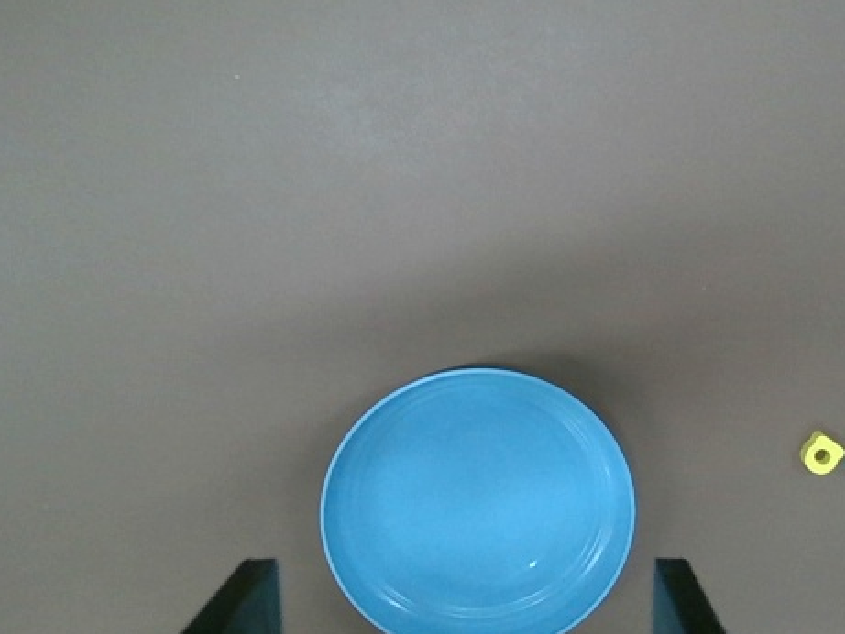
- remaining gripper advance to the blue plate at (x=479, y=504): 12 inches
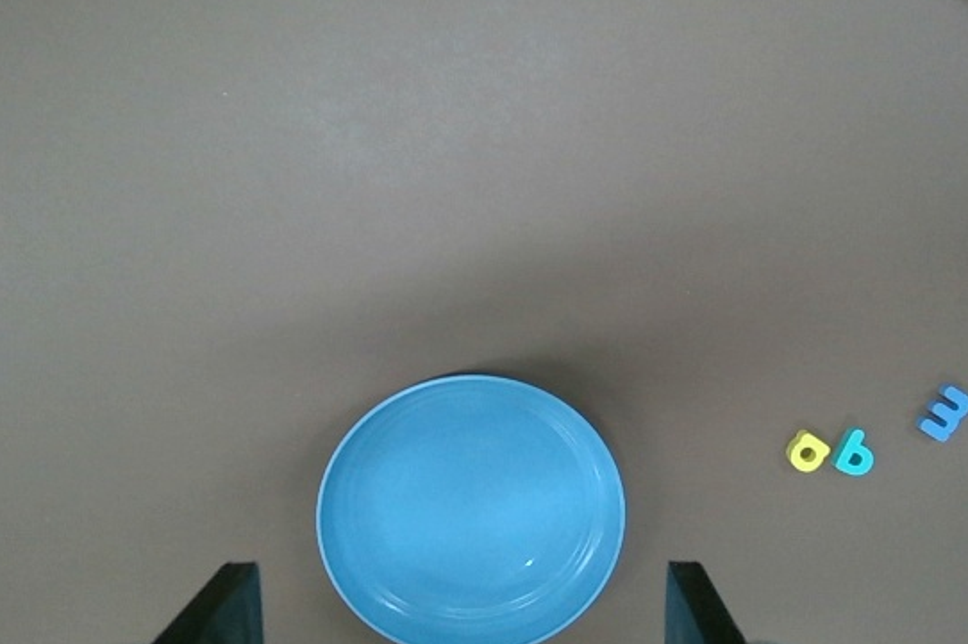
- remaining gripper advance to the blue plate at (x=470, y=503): 11 inches
